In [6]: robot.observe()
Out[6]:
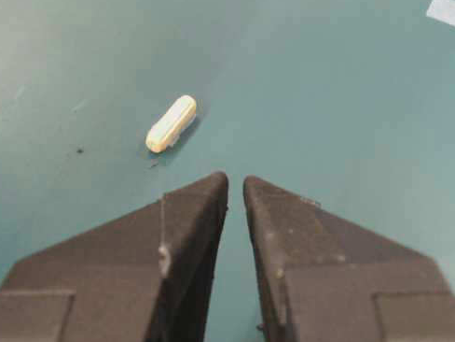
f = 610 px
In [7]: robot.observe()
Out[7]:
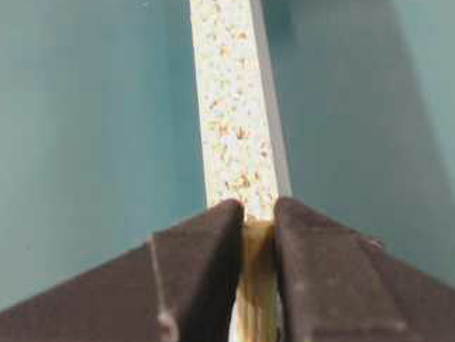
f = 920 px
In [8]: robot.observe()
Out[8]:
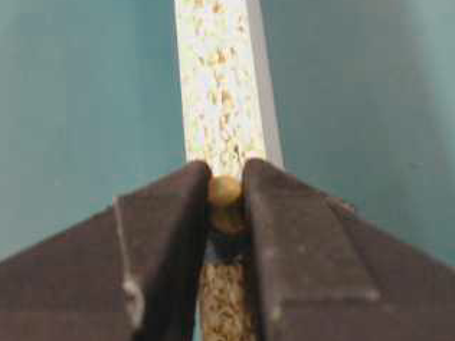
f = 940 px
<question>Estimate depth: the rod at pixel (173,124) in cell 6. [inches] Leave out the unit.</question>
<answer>8.9</answer>
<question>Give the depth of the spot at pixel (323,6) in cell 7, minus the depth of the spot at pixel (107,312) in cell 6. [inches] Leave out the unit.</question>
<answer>9.1</answer>
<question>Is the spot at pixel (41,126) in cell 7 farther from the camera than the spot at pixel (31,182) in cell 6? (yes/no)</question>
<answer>yes</answer>
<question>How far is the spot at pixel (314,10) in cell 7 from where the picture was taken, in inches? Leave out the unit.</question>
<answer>12.3</answer>
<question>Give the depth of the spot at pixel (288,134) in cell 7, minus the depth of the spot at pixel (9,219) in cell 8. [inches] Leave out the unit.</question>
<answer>1.5</answer>
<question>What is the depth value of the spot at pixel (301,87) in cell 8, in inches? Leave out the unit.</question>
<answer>9.5</answer>
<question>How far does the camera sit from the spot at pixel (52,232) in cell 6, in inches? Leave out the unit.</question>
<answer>7.9</answer>
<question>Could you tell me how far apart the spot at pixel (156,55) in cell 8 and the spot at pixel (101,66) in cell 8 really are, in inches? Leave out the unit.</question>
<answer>0.6</answer>
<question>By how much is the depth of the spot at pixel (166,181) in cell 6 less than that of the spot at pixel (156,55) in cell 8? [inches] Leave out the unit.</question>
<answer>1.5</answer>
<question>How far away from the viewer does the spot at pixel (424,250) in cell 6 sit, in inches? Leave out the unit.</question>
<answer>8.6</answer>
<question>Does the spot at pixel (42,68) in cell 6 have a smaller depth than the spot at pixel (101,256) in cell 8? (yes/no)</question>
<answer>no</answer>
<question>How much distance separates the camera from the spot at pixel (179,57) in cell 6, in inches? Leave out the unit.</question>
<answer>9.8</answer>
